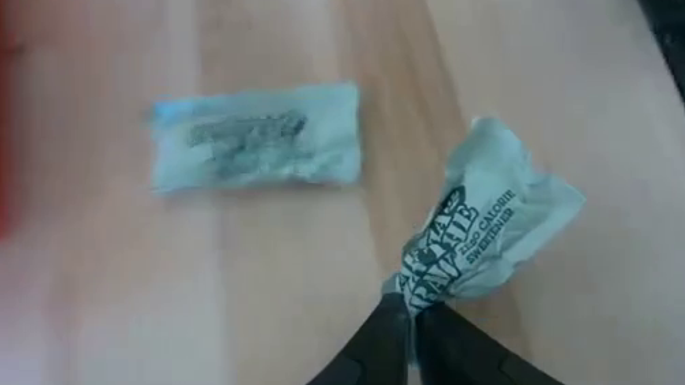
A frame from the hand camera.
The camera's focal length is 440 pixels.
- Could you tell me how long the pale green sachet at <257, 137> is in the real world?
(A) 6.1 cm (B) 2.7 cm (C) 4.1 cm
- (A) 6.1 cm
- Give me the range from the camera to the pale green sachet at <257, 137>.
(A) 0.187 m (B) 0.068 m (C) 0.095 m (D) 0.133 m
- (D) 0.133 m
